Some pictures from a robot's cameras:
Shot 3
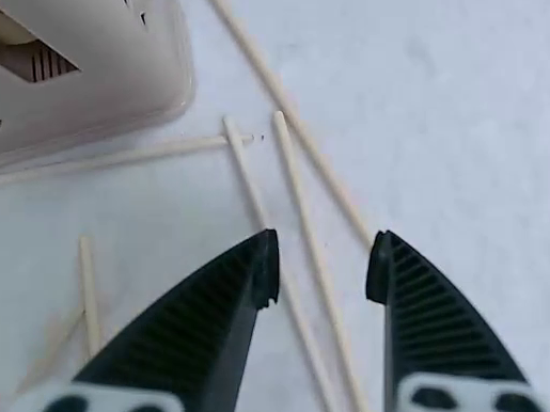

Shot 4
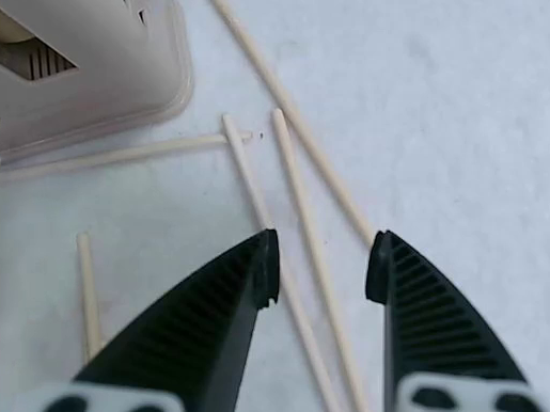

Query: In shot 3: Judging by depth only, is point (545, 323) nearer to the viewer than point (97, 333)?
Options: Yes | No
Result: Yes
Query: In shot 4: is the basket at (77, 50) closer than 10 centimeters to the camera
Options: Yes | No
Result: No
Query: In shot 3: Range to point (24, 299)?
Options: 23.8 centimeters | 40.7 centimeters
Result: 23.8 centimeters
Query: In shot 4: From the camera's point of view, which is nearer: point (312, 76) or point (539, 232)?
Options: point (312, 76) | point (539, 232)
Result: point (539, 232)
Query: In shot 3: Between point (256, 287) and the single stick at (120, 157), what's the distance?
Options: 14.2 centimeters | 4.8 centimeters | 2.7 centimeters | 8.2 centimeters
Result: 14.2 centimeters
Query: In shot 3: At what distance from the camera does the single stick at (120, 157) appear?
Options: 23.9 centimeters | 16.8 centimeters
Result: 23.9 centimeters
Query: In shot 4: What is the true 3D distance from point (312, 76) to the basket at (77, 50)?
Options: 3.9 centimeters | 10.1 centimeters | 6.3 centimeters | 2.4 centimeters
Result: 10.1 centimeters
